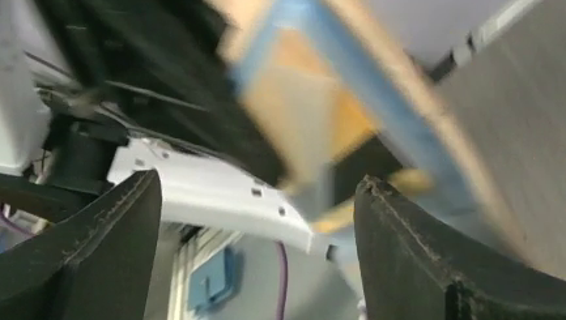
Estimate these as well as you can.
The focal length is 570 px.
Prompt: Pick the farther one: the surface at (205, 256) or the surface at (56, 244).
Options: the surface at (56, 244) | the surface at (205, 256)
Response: the surface at (205, 256)

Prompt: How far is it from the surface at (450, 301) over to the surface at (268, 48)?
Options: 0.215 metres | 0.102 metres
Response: 0.102 metres

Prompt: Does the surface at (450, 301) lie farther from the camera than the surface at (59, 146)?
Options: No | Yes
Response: No

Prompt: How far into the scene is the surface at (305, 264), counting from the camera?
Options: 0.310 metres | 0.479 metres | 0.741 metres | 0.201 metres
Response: 0.741 metres

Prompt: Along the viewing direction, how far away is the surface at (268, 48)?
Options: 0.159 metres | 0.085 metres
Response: 0.159 metres

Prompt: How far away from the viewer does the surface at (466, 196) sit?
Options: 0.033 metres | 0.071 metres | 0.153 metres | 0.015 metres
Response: 0.153 metres

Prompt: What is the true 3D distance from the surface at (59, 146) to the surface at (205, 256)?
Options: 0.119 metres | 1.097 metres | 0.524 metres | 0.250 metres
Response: 0.524 metres

